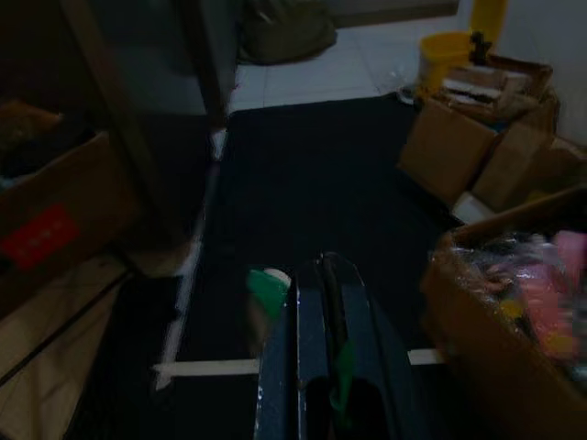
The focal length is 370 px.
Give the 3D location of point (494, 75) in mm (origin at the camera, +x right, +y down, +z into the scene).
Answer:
(532, -368, 992)

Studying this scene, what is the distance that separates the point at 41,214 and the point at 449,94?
3.332 feet

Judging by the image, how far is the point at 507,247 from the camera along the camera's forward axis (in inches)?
24.09

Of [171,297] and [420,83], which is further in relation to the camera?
[420,83]

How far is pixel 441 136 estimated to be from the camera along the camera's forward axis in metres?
1.078

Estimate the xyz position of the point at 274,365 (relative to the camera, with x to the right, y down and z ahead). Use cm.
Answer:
(-0.3, 2.7, 6.8)

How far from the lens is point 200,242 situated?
120.4 cm

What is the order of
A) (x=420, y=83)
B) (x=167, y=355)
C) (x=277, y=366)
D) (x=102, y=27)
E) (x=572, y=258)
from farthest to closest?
(x=420, y=83), (x=167, y=355), (x=102, y=27), (x=572, y=258), (x=277, y=366)

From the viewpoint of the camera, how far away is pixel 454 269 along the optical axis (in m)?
0.632

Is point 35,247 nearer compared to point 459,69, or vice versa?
point 35,247

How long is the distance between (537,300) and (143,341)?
88.5 cm

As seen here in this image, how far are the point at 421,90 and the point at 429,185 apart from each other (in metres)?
0.600

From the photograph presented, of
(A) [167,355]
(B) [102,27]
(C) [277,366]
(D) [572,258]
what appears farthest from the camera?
(A) [167,355]

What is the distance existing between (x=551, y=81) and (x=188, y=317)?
1184mm

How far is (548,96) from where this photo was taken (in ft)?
3.298

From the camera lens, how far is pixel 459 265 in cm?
62.5

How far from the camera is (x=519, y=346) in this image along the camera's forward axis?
540mm

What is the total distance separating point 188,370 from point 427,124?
940 millimetres

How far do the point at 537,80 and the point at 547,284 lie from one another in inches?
28.15

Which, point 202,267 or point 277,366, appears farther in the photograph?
point 202,267

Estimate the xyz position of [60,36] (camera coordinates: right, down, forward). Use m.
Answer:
(-0.489, -0.377, 0.795)

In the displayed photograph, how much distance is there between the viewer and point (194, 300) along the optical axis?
3.442 ft

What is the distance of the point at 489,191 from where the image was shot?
0.967 m
